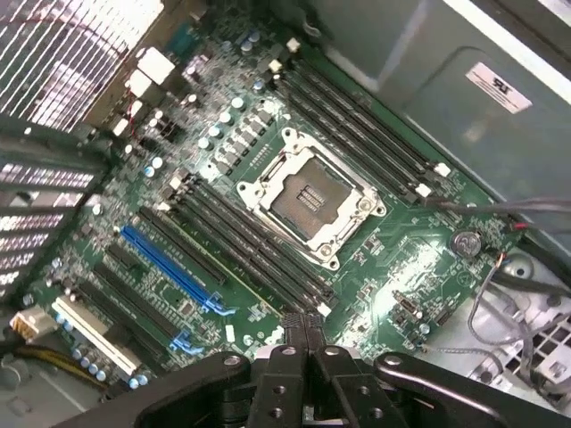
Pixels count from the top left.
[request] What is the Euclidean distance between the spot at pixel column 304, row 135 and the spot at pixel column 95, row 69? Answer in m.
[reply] 0.15
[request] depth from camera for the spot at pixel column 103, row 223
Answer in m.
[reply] 0.30
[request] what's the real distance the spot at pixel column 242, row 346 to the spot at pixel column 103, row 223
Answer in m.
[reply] 0.16
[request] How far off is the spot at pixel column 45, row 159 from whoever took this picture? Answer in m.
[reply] 0.22
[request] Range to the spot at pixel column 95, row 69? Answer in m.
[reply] 0.23
